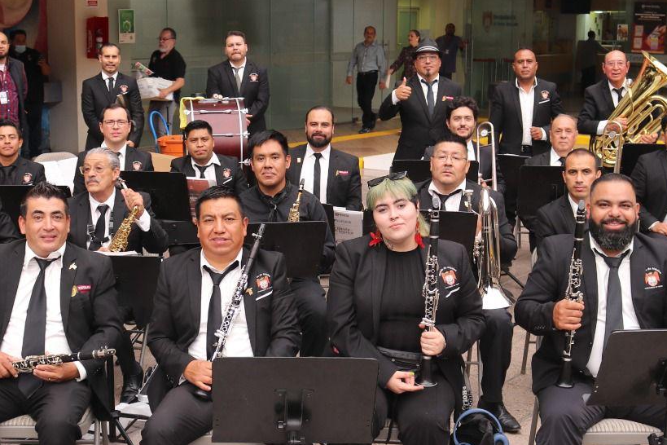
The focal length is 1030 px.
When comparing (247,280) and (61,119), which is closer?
(247,280)

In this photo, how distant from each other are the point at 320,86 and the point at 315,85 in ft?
0.51

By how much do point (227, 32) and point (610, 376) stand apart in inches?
499

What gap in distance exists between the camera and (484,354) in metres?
5.83

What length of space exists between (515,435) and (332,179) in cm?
240

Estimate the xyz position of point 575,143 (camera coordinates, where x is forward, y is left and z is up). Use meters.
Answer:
(8.15, -1.87, 0.61)

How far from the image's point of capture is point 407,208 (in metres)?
4.76

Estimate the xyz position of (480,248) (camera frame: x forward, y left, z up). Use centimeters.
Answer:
(637, -89, -16)

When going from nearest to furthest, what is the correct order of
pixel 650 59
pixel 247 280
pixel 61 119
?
pixel 247 280
pixel 650 59
pixel 61 119

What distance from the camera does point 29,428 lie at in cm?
454

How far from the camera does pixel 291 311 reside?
16.1ft

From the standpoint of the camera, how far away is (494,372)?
5.85 m

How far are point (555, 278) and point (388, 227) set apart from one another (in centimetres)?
88

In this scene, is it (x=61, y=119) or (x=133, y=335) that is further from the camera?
(x=61, y=119)

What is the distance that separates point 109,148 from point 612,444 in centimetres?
449

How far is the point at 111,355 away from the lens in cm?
476

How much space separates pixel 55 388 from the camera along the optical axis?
4.67m

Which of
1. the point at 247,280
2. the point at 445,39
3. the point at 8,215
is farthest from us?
the point at 445,39

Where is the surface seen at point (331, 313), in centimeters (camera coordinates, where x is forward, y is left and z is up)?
(485, 1, -43)

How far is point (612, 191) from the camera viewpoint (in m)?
4.97

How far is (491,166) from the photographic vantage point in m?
8.74

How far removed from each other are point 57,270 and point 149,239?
1.71 metres

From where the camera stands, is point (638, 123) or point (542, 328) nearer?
point (542, 328)
